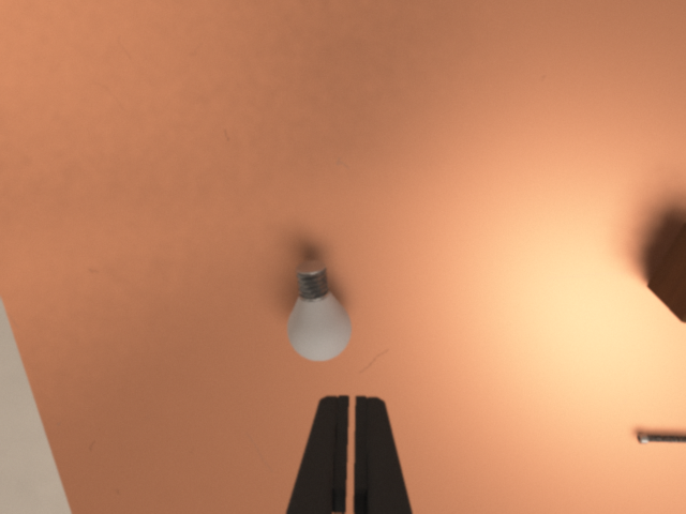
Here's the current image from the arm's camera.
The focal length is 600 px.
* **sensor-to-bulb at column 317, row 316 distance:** 22 cm
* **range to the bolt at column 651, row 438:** 26 cm
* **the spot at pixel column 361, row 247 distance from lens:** 23 cm
